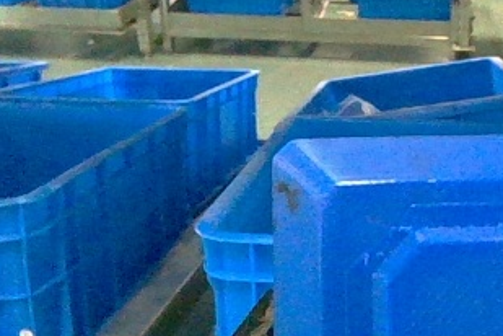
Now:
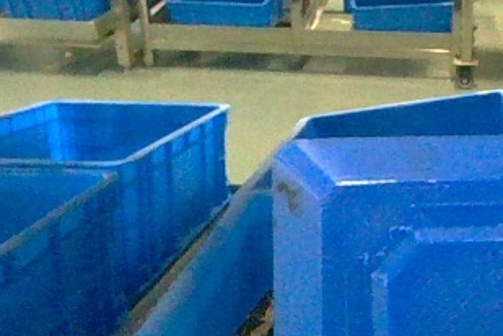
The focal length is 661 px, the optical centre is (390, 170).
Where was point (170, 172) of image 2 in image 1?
[218, 116]
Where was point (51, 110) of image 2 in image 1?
[107, 74]
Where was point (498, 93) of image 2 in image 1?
[488, 60]
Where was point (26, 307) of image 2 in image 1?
[136, 190]
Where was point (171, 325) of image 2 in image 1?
[257, 176]
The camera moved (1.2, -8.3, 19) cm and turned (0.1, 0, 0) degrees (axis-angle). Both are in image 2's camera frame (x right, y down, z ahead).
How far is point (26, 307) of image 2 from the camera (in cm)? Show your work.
In image 1: (136, 190)
Lens distortion: small
Corrected for the turn = (136, 190) rotated by (-0.1, 0, 0) degrees = (136, 191)
Parallax in y = 191 - 307 = -116 px
Pixels from centre = 191 - 170 = 21 px
Depth = (focal length × move down - pixels from centre × move ahead) / parallax = (661 × (-8.3) - 21 × 19) / (-116) = (-5486.3 - 399) / (-116) = -5885.3 / (-116) = 50.7 cm
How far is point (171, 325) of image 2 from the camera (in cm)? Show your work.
In image 1: (257, 176)
Lens distortion: small
Corrected for the turn = (257, 176) rotated by (-0.1, 0, 0) degrees = (257, 177)
Parallax in y = 177 - 325 = -148 px
Pixels from centre = 177 - 170 = 7 px
Depth = (focal length × move down - pixels from centre × move ahead) / parallax = (661 × (-8.3) - 7 × 19) / (-148) = (-5486.3 - 133) / (-148) = -5619.3 / (-148) = 38.0 cm
